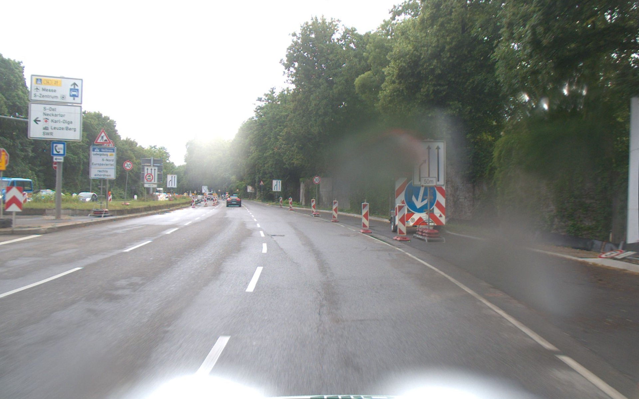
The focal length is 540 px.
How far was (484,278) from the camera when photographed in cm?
1008

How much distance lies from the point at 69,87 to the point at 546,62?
1929 centimetres

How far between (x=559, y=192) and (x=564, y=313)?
14.7 metres

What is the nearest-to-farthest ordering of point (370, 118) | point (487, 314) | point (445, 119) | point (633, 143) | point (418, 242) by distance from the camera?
point (487, 314)
point (633, 143)
point (418, 242)
point (445, 119)
point (370, 118)

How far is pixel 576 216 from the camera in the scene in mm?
20254

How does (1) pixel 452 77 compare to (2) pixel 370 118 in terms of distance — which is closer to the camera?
(1) pixel 452 77

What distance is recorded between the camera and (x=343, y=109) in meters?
54.6

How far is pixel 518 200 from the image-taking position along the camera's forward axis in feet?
71.8

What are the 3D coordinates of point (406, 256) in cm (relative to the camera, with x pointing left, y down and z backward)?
(-210, 148, -1383)

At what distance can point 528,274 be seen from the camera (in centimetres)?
1049

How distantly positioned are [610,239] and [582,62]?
25.1 feet

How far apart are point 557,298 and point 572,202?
44.8 ft

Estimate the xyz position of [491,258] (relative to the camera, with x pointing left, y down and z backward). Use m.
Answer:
(-4.24, 1.50, -13.65)

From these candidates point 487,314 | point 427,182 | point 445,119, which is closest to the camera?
point 487,314

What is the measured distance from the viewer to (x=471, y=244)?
17.3 metres

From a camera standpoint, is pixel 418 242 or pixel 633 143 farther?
pixel 418 242

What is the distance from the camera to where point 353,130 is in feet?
182

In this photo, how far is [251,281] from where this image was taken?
933 centimetres

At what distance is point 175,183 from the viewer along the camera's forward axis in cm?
7093

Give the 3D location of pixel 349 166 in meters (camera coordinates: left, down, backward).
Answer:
(-2.80, -3.25, -60.50)

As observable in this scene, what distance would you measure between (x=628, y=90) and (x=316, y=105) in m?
44.2

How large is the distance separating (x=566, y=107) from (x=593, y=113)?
4231 millimetres

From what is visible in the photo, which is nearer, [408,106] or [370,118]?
[408,106]
